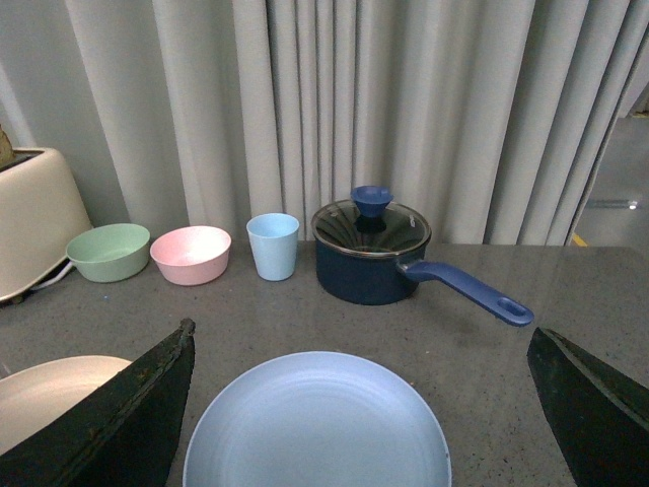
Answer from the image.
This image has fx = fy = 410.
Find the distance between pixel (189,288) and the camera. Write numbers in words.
fifty-nine centimetres

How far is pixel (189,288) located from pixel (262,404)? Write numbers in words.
twenty-five centimetres

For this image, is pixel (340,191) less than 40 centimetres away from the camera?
nope

